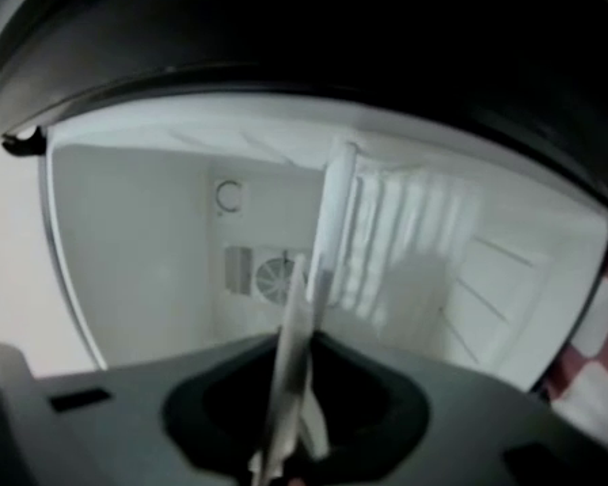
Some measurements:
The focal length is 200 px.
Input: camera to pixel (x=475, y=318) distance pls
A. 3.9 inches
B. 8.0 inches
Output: B
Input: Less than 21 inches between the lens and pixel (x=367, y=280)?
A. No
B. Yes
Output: B
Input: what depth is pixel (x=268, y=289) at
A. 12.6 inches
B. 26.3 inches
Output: A
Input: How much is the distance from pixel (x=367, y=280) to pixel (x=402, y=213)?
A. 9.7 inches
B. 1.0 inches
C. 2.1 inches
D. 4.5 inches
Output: D
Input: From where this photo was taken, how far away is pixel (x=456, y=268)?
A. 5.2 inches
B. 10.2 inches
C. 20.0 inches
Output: B
